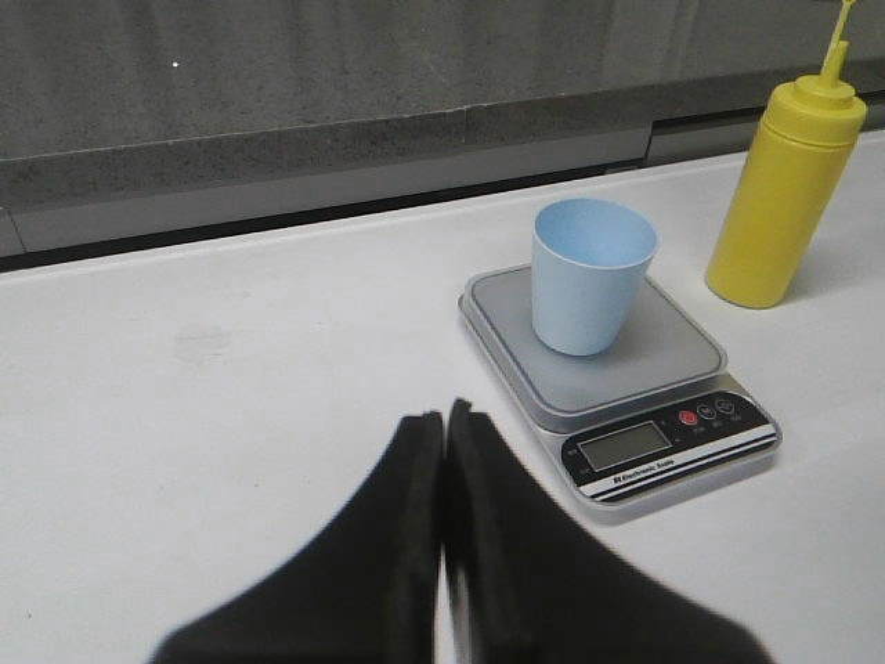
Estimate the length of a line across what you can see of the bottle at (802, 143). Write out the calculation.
Physical span ≈ 20.1 cm
Opposite edges: (735, 304), (845, 42)
Span in pixels = √((845 − 735)² + (304 − 42)²) = 284 px
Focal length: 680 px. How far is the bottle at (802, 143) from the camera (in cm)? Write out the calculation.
Depth = focal length × physical span ÷ span in pixels = 680 × 20.1 ÷ 284 = 48.1 cm
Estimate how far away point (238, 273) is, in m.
0.556
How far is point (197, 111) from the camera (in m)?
0.566
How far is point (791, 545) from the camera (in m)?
0.386
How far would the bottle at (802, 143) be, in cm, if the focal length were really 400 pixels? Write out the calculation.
Depth = focal length × physical span ÷ span in pixels = 400 × 20.1 ÷ 284 = 28.3 cm
